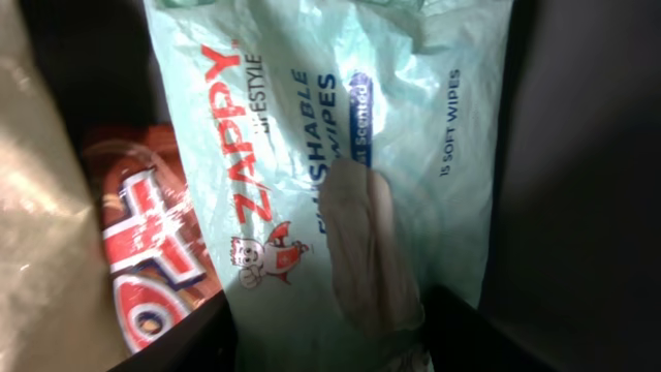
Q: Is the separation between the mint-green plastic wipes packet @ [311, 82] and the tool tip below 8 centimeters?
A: Yes
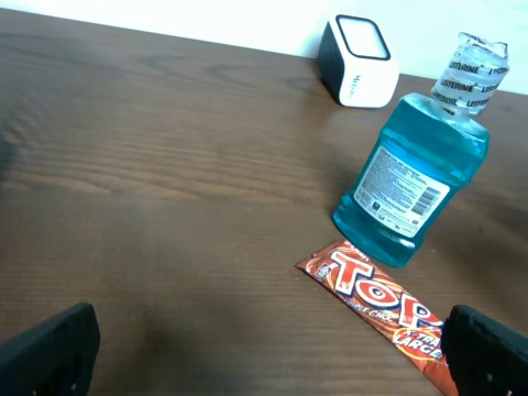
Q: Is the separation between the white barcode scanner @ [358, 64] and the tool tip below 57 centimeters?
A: Yes
